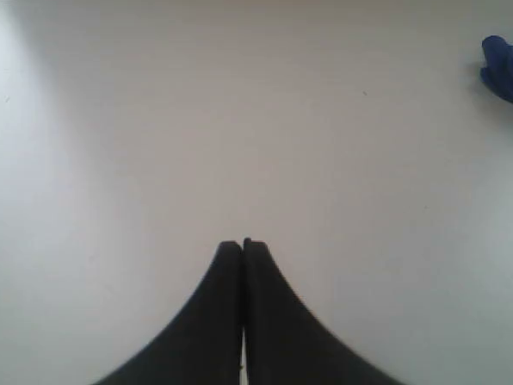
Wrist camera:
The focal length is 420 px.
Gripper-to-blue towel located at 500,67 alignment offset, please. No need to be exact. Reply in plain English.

Translate 234 millimeters right and 15 millimeters up.

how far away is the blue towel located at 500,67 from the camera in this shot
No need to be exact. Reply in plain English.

Roughly 381 millimeters.

